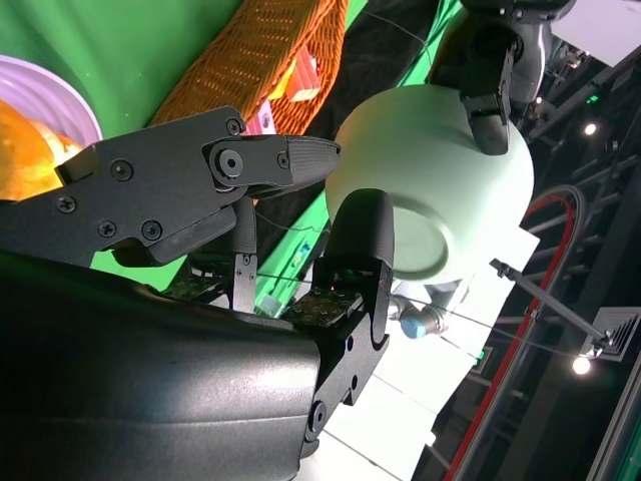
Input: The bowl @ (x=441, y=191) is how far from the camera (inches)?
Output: 11.9
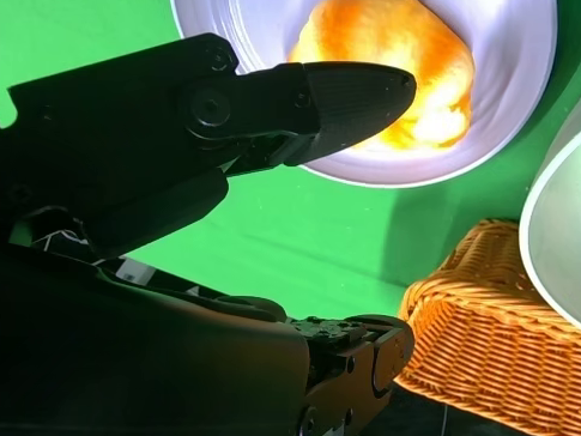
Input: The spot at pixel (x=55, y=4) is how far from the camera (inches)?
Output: 12.6
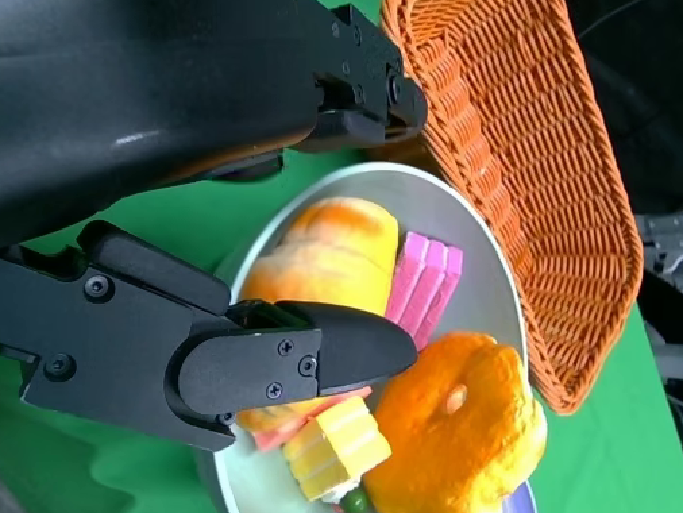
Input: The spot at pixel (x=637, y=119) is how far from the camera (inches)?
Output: 34.9
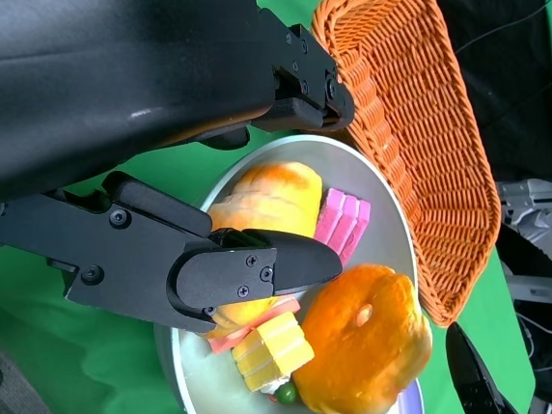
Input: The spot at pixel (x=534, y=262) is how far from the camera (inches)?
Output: 47.3
